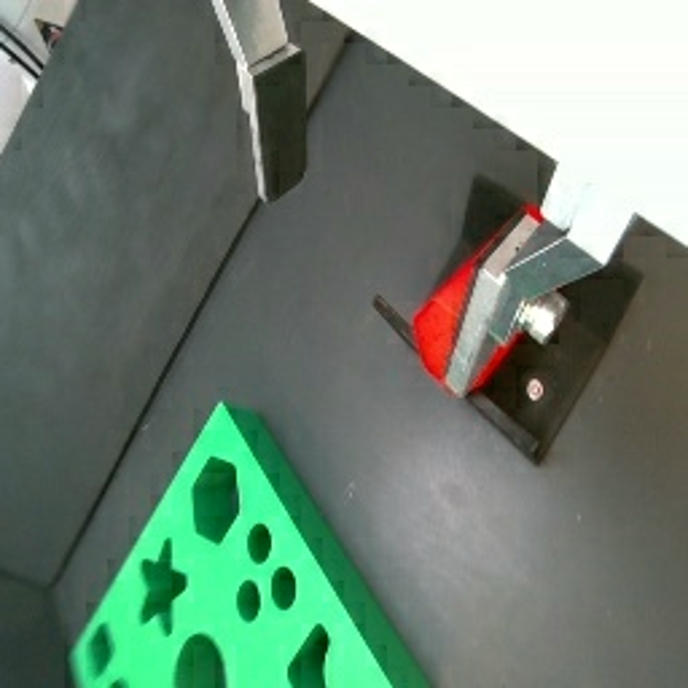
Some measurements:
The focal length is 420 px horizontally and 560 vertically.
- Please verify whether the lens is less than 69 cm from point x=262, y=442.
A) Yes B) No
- A
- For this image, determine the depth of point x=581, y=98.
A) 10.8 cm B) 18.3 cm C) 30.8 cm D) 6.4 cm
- D
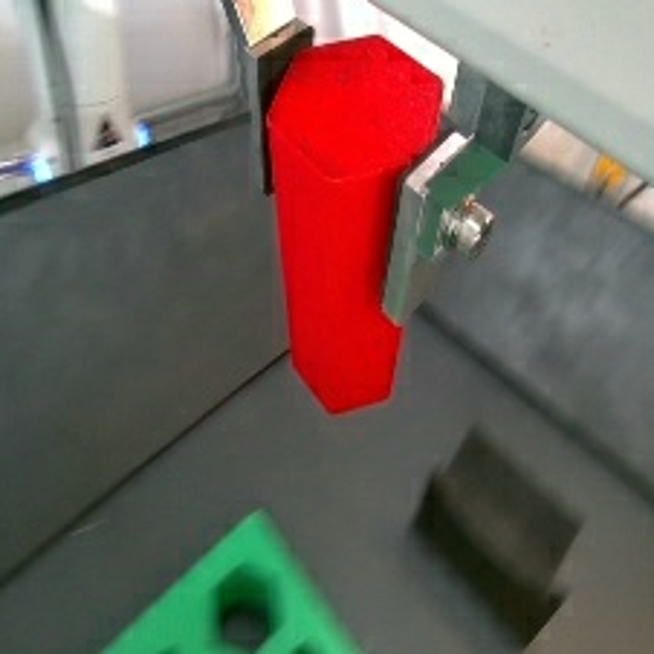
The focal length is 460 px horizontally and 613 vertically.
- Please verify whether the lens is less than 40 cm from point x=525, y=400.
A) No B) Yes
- A
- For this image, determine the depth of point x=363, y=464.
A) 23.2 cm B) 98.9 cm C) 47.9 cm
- C
